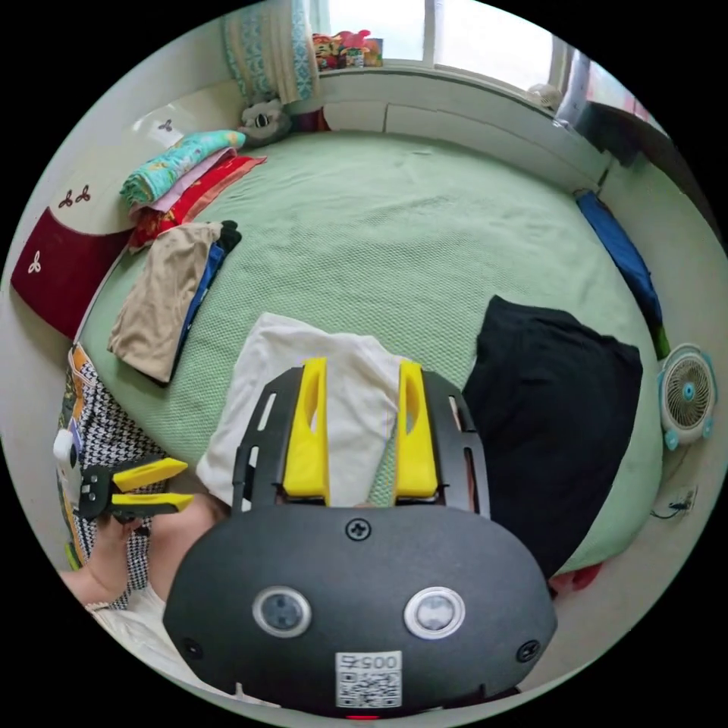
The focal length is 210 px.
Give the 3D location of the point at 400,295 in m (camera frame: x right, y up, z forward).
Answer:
(0.055, 0.125, 0.344)

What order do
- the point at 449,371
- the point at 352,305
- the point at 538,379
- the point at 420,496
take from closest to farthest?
1. the point at 420,496
2. the point at 538,379
3. the point at 449,371
4. the point at 352,305

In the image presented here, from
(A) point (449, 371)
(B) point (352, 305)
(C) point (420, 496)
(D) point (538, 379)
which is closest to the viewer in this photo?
(C) point (420, 496)

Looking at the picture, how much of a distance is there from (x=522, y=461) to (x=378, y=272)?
1.203 ft

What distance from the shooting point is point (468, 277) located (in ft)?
1.150

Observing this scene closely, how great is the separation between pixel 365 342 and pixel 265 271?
268 millimetres

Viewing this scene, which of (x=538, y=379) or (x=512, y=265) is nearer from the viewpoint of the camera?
(x=538, y=379)

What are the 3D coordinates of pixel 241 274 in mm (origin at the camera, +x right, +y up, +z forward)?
(-269, 203, 380)

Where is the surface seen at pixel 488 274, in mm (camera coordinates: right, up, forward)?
(240, 186, 355)

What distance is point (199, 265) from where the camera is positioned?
311 millimetres

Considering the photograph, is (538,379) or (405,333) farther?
(405,333)

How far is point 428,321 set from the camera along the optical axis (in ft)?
1.063

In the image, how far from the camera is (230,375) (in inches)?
12.50

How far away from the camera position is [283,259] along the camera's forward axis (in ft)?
1.258

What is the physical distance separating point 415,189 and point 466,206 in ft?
0.510

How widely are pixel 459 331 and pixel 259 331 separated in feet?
1.064

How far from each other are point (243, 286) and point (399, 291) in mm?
309

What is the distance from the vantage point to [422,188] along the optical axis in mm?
482

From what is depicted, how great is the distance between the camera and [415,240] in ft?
1.269

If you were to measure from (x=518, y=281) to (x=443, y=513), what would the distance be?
0.470 meters

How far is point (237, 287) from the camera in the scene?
369 millimetres

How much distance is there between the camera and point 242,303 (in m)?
0.358

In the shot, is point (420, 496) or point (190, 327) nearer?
point (420, 496)
